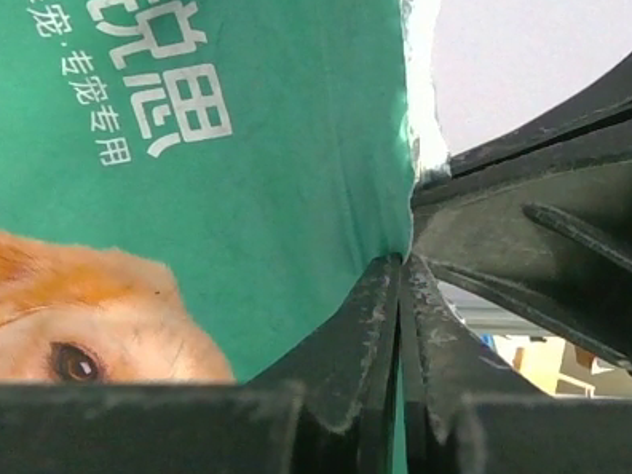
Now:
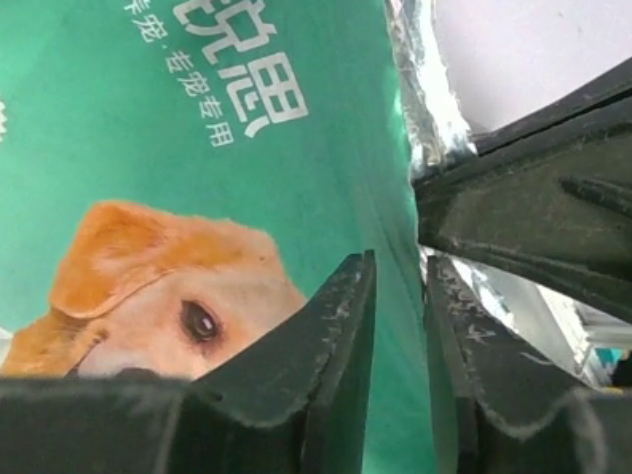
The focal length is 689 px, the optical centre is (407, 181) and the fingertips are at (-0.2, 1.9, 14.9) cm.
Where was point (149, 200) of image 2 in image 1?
[7, 224]
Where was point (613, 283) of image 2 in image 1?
[545, 300]
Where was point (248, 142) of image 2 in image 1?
[149, 162]
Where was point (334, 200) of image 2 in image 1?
[253, 229]
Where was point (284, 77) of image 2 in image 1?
[208, 91]
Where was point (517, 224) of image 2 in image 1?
[479, 244]
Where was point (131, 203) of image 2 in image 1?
out of view
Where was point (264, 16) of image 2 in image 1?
[193, 22]
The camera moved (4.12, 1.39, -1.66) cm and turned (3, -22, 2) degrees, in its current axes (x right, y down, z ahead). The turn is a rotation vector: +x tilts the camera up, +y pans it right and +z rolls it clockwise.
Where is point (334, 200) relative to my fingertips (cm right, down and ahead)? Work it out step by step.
Same point in image 1: (253, 229)
Lens distortion: small
Without the rotation = (253, 229) rotated by (-3, 22, -2) degrees = (523, 266)
Disparity in x = 523 - 334 = 189 px
Pixels from centre = 523 - 407 = 116 px
Depth = (focal length * move right - pixels from centre * move ahead) / disparity = (689 * 4.12 - 116 * (-1.66)) / 189 = (2838.68 - (-192.56)) / 189 = 3031.24 / 189 = 16.0 cm
Right of the camera = (x - centre x) * depth / focal length = (334 - 407) * 16.0 / 689 = -1.7 cm
Down from the camera = (y - centre y) * depth / focal length = (200 - 181) * 16.0 / 689 = 0.4 cm
Offset = (right, down, depth) - fingertips = (-1.7, 0.4, 16.0) - (-0.2, 1.9, 14.9) = (-1.5, -1.5, 1.1) cm
Would closing now pinch that exact spot? no
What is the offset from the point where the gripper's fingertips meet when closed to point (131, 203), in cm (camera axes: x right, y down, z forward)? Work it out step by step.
Same point in image 1: out of view, so can't triangulate
Depth by eye ~ 19.1 cm
Right of the camera = (x - centre x) * depth / focal length = (131 - 407) * 19.1 / 689 = -7.7 cm
Down from the camera = (y - centre y) * depth / focal length = (203 - 181) * 19.1 / 689 = 0.6 cm
Offset = (right, down, depth) - fingertips = (-7.7, 0.6, 19.1) - (-0.2, 1.9, 14.9) = (-7.5, -1.3, 4.2) cm
Would closing now pinch that exact spot? no
